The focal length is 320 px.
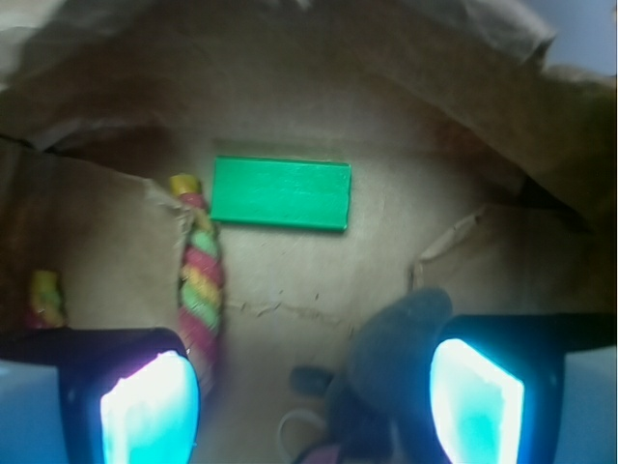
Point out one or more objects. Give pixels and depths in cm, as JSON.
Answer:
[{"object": "gray animal", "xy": [385, 371], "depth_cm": 10.4}]

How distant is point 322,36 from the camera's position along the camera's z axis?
10.0 centimetres

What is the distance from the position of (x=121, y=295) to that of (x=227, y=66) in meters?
0.115

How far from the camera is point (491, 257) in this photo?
0.140 metres

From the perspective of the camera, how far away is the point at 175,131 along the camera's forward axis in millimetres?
152

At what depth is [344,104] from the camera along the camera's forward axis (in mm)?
134

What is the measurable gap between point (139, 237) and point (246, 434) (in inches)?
4.13

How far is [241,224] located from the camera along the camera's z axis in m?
0.150

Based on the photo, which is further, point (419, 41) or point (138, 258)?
point (138, 258)

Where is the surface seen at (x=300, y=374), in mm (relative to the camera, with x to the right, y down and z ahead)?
(3, 63, 145)

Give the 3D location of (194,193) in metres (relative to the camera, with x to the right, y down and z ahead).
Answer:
(-0.045, -0.020, 0.146)

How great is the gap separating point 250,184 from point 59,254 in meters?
0.107

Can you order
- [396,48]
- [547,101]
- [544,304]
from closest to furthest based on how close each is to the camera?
[547,101] < [396,48] < [544,304]

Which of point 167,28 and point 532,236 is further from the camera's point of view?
point 532,236

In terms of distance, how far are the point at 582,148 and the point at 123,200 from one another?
17.1cm

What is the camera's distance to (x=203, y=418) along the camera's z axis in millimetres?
146

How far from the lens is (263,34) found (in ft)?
0.344

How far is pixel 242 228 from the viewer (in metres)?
0.153
